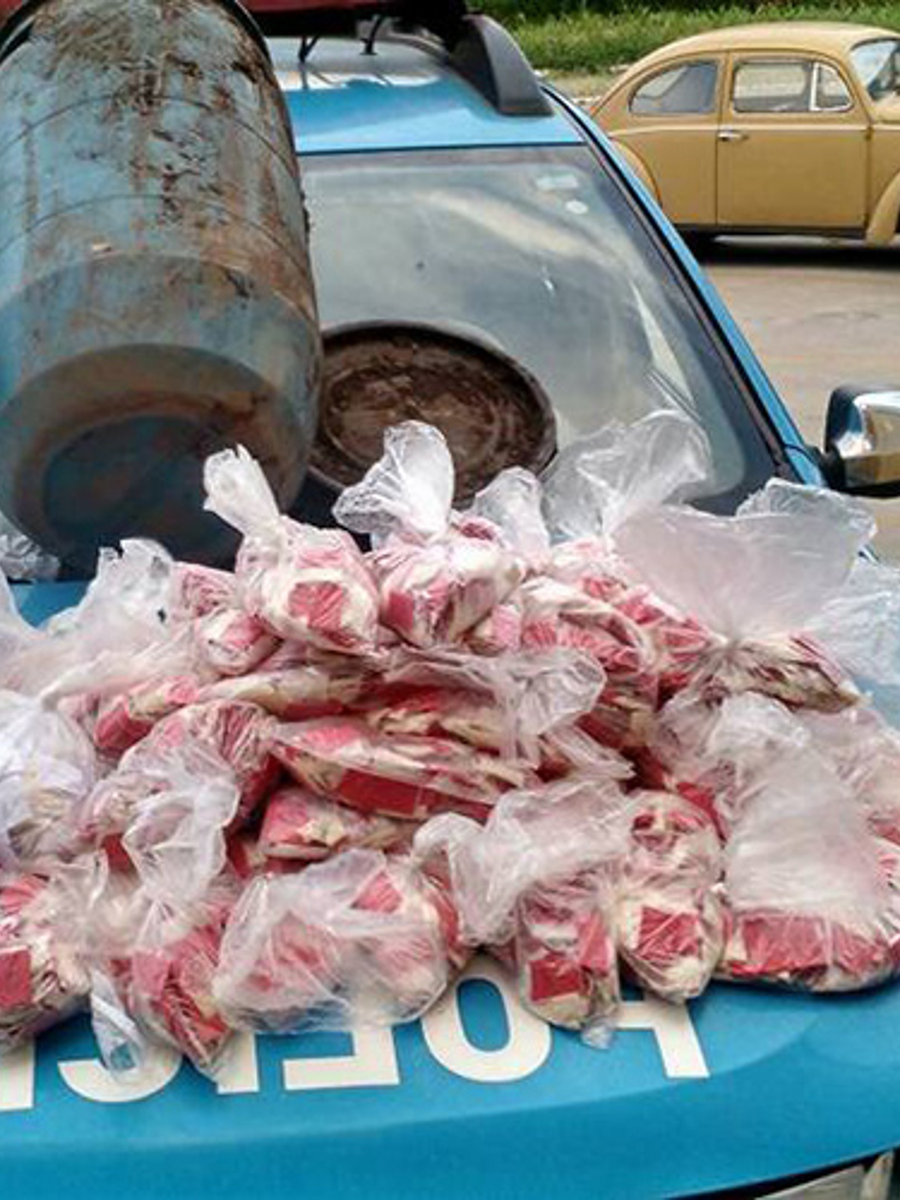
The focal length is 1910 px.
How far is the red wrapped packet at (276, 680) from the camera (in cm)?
216.2
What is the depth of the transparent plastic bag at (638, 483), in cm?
281.4
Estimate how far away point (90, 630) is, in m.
2.482
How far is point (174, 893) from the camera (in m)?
2.062
